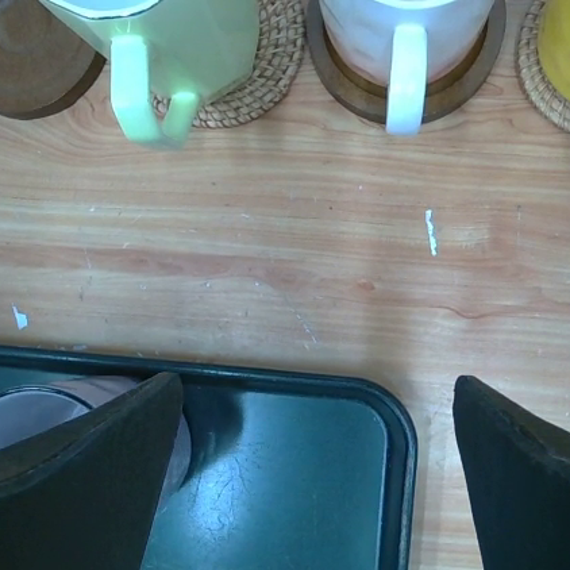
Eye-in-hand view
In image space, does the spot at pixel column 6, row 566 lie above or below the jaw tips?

below

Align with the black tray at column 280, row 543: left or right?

left

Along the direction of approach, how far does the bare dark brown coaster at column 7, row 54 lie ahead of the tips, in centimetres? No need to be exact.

24 centimetres

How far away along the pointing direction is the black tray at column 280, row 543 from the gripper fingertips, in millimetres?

17 millimetres

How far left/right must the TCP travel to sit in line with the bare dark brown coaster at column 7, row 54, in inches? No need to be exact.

left 7 inches

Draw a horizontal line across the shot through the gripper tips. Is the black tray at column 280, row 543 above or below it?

below

